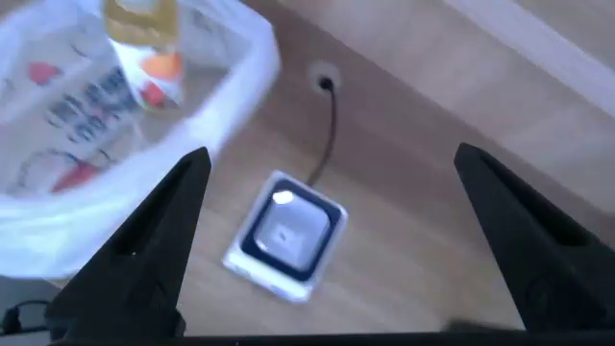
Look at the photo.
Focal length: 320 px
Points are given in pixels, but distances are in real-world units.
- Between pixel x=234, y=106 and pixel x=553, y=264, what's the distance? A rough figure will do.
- 0.35 meters
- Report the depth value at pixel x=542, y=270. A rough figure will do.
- 0.08 meters
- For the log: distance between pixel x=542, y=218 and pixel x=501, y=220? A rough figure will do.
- 0.01 meters
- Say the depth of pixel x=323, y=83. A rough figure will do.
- 0.45 meters
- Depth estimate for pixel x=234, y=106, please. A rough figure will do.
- 0.38 meters
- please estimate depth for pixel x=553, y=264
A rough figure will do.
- 0.07 meters
